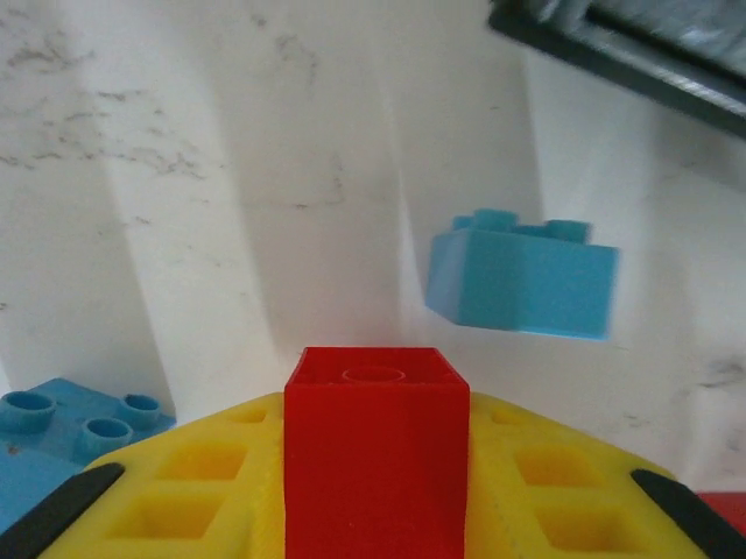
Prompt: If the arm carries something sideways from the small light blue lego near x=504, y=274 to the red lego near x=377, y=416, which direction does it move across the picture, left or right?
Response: Left

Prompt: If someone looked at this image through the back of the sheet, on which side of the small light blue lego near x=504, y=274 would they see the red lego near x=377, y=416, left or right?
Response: Right

